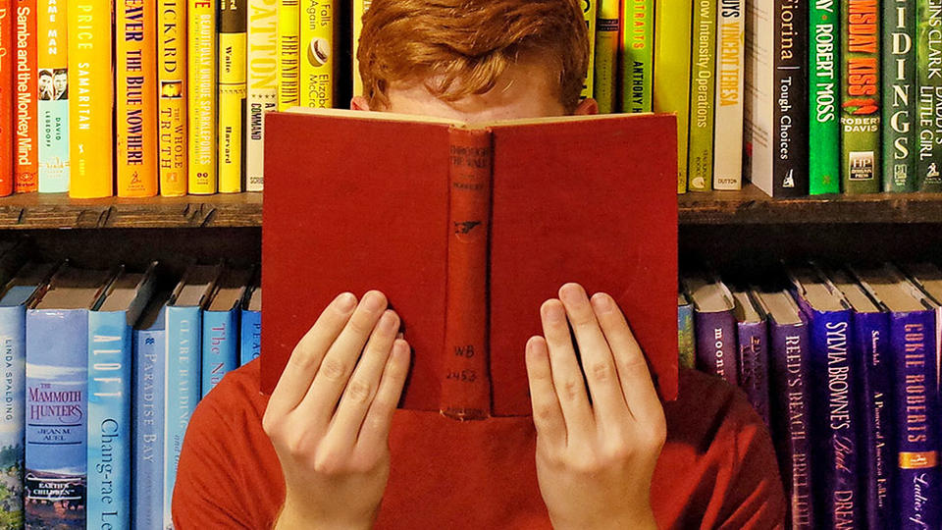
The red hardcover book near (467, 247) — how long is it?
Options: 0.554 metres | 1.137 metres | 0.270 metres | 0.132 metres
0.270 metres
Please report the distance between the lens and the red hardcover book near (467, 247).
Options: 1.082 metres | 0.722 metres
1.082 metres
